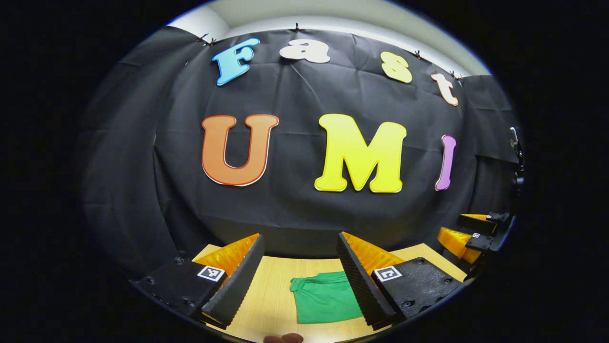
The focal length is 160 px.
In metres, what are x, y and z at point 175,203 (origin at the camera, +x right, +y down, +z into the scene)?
(-0.555, 0.140, 0.474)

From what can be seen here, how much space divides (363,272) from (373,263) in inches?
0.56

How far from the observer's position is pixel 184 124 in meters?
0.463

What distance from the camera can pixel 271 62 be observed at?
1.617 ft

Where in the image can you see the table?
(271, 305)

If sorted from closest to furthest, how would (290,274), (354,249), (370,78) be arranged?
1. (354,249)
2. (290,274)
3. (370,78)

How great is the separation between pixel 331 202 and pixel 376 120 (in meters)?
0.377

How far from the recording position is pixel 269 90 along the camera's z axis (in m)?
0.507

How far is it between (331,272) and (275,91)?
80.9 cm

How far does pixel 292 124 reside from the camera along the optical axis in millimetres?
507

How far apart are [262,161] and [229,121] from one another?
9.20 inches

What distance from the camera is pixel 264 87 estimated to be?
1.662 ft

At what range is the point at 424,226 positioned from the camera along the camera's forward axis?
0.535 m

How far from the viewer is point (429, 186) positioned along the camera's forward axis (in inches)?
19.50

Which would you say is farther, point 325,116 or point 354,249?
point 325,116

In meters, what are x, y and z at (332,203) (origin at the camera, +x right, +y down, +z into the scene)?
(0.100, 0.113, 0.507)

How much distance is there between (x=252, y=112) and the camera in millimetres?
508

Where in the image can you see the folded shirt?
(326, 298)

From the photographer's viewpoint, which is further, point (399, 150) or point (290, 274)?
point (399, 150)
